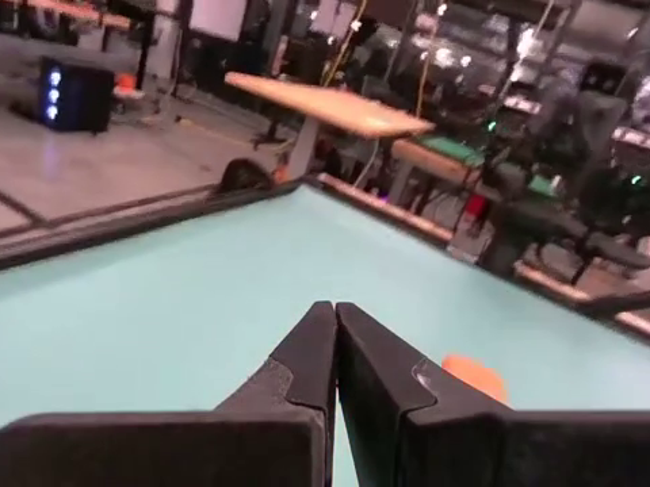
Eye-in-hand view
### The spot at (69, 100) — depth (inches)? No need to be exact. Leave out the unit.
113

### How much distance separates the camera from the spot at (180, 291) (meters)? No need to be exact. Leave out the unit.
0.40

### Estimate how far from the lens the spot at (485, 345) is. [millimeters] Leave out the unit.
487

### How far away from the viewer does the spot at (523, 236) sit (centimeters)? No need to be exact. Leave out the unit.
69

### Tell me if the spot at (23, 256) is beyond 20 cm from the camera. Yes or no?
Yes.

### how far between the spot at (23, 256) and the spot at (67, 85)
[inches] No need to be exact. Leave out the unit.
121

